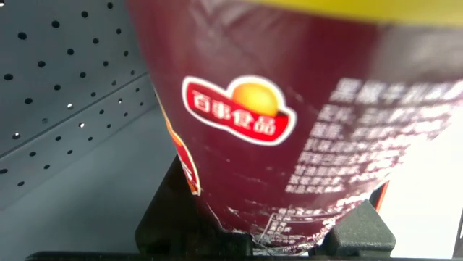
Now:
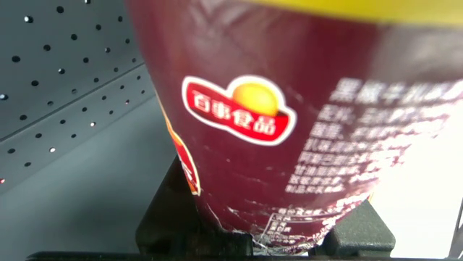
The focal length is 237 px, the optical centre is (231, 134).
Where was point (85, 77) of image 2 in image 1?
[81, 92]
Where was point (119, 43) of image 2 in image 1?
[118, 56]
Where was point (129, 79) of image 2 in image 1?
[127, 92]
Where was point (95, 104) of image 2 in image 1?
[92, 119]
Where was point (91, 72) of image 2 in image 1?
[88, 87]
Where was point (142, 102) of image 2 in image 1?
[140, 114]
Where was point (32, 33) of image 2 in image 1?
[26, 50]
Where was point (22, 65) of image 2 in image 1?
[15, 83]
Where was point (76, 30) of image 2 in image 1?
[72, 45]
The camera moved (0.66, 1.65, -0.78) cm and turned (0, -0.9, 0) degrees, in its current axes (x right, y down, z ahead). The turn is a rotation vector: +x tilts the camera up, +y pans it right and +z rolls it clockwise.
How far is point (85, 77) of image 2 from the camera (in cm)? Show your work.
Same point in image 1: (81, 92)
Lens distortion: small
Without the rotation = (81, 92) rotated by (0, 0.9, 0) degrees = (86, 92)
Parallax in y = 92 - 77 = 15 px
Pixels from centre = 92 - 134 = -42 px
Depth = (focal length * move down - pixels from centre * move ahead) / parallax = (237 * 1.65 - (-42) * (-0.78)) / 15 = (391.05 - 32.76) / 15 = 358.29 / 15 = 23.9 cm
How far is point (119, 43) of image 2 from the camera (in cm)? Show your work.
Same point in image 1: (118, 56)
Lens distortion: small
Without the rotation = (118, 56) rotated by (0, 0.9, 0) degrees = (123, 57)
Parallax in y = 57 - 43 = 14 px
Pixels from centre = 57 - 134 = -77 px
Depth = (focal length * move down - pixels from centre * move ahead) / parallax = (237 * 1.65 - (-77) * (-0.78)) / 14 = (391.05 - 60.06) / 14 = 330.99 / 14 = 23.6 cm
